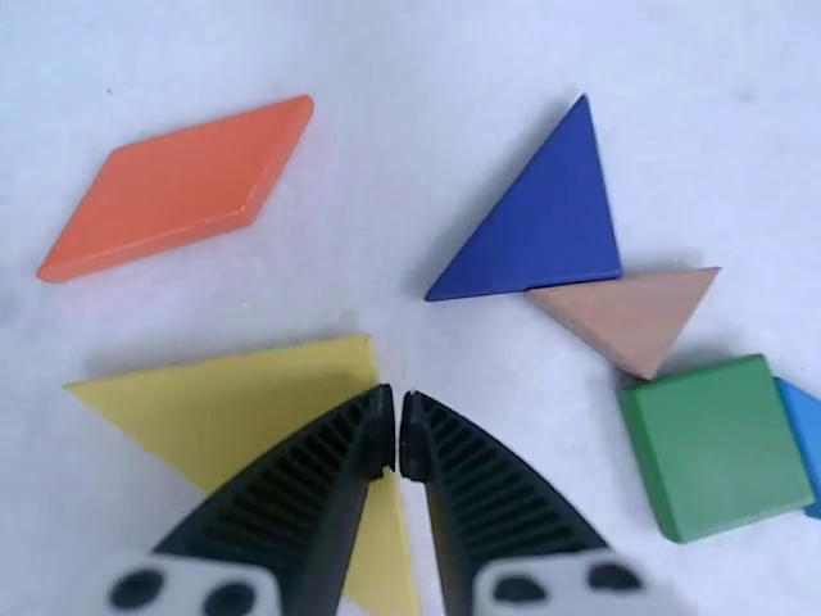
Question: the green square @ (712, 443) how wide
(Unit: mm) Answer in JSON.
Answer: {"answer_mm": 38}

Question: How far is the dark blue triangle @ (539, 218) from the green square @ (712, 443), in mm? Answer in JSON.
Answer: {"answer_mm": 71}

